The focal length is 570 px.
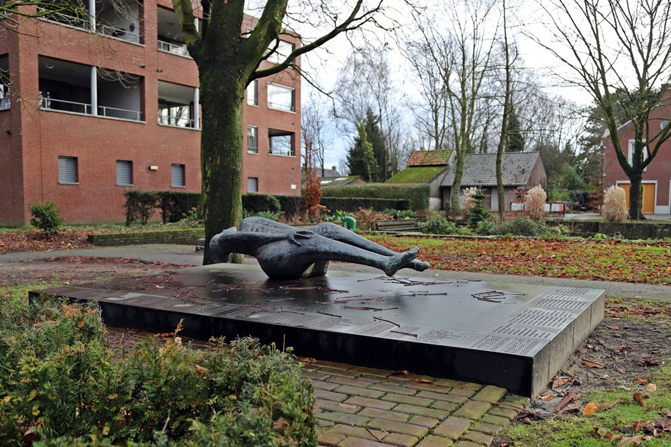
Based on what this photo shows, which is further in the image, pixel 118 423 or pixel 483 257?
pixel 483 257

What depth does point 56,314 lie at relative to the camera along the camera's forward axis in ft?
12.6

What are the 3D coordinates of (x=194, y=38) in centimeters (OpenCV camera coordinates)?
(-283, -373, 1152)

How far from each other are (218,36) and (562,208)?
31132 mm

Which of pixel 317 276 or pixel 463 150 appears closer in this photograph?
pixel 317 276

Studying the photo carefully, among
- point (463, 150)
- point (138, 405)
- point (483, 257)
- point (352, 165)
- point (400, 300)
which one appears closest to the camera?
point (138, 405)

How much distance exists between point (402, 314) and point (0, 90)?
24.9m

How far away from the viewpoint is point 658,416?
354cm

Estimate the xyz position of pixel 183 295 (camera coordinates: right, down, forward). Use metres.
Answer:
(-1.64, 0.78, 6.19)

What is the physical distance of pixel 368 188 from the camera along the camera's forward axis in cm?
4488

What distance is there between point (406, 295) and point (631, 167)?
24.6 meters

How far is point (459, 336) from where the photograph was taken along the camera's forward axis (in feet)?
14.5

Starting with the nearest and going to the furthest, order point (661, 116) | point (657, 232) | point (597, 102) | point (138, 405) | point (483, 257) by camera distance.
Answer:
point (138, 405)
point (483, 257)
point (657, 232)
point (597, 102)
point (661, 116)

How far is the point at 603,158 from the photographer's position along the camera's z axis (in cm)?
4597

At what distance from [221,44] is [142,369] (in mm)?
8950

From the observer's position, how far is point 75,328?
3.54 m

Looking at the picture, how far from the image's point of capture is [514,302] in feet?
19.3

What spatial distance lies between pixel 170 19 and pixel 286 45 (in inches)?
347

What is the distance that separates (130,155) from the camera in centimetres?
2783

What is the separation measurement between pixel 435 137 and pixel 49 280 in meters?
45.0

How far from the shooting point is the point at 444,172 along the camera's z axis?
5159 cm

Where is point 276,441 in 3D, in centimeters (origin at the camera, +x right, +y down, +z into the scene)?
(-22, 79, 208)

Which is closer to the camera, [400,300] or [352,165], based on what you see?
[400,300]
